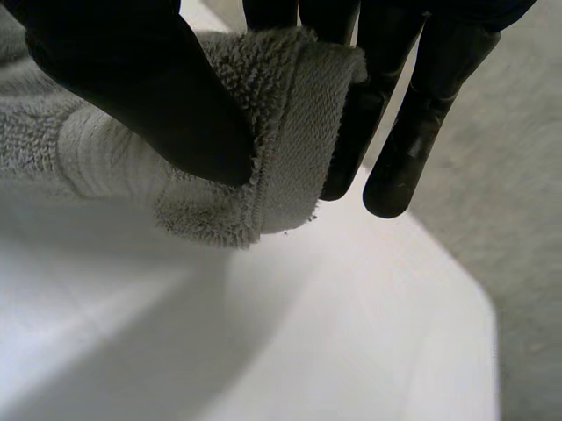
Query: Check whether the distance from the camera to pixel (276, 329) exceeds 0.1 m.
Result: Yes.
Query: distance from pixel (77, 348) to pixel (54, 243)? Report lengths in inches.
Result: Around 2.9 in.
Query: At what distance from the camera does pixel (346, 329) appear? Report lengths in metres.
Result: Around 0.342 m.
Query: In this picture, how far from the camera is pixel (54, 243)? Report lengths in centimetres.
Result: Around 22.9 cm.
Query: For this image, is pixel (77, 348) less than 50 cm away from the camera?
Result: Yes.
